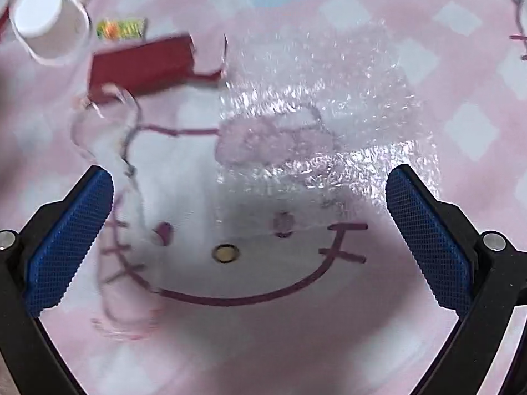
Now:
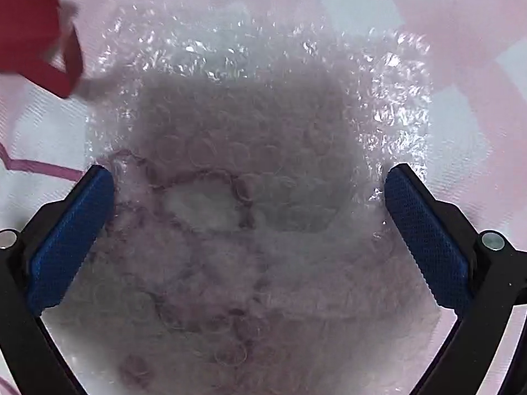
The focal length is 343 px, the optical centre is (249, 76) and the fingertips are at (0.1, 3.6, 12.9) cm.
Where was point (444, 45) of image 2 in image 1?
[399, 19]
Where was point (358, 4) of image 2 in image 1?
[346, 12]
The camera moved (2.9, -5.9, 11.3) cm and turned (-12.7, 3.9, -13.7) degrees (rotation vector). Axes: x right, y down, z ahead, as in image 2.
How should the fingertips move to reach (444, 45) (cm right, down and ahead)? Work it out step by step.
In image 1: (399, 19)
Lens distortion: large, but it has little effect on this depth
Corrected for the turn = (399, 19) rotated by (12.7, -3.9, 13.7) degrees = (397, -23)
Shift in y = -23 − 45 = -68 px
Pixels from centre = -23 − 76 = -99 px
Depth = (focal length × move down − pixels from centre × move ahead) ÷ shift = (343 × (-5.9) − (-99) × 11.3) ÷ (-68) = (-2023.7 − (-1118.7)) ÷ (-68) = -905 ÷ (-68) = 13.3 cm
Right of the camera ≈ 8.6 cm
Down from the camera ≈ -1.4 cm
From the fingertips = (right, down, depth) − fingertips = (8.6, -1.4, 13.3) − (0.1, 3.6, 12.9) = (8.5, -5.0, 0.4) cm
Is that point where the fingertips would close? no
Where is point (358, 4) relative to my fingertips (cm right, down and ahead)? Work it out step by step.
In image 1: (346, 12)
Lens distortion: small
Corrected for the turn = (346, 12) rotated by (12.7, -3.9, 13.7) degrees = (349, -45)
Shift in y = -45 − 4 = -49 px
Pixels from centre = -45 − 76 = -121 px
Depth = (focal length × move down − pixels from centre × move ahead) ÷ shift = (343 × (-5.9) − (-121) × 11.3) ÷ (-49) = (-2023.7 − (-1367.3)) ÷ (-49) = -656.4 ÷ (-49) = 13.4 cm
Right of the camera ≈ 4.5 cm
Down from the camera ≈ -3.0 cm
From the fingertips = (right, down, depth) − fingertips = (4.5, -3.0, 13.4) − (0.1, 3.6, 12.9) = (4.4, -6.6, 0.5) cm
Is that point where the fingertips would close? no
